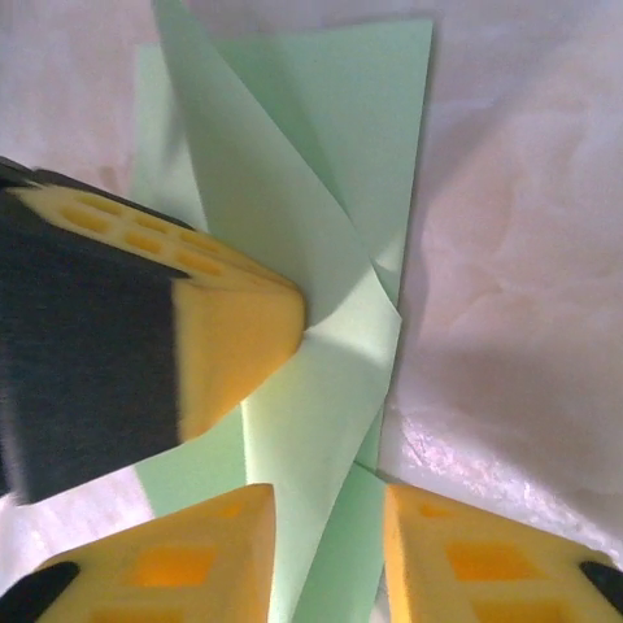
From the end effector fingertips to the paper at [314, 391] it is 1.6 inches.
